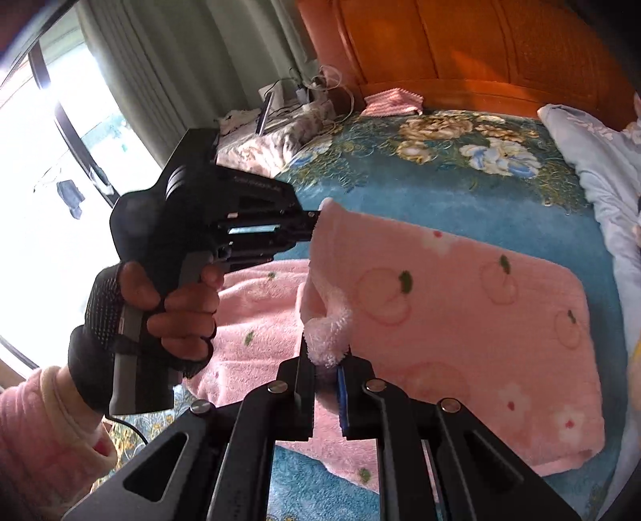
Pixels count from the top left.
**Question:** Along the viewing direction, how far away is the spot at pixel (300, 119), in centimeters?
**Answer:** 67.3 cm

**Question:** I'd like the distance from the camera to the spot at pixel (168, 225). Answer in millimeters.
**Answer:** 125 mm

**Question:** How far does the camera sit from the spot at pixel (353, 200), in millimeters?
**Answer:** 434 mm

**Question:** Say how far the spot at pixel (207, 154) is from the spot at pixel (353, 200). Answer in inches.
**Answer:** 12.3 in

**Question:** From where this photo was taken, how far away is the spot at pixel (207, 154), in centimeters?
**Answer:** 16.4 cm

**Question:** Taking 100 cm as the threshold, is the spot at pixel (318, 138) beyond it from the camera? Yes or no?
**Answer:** no

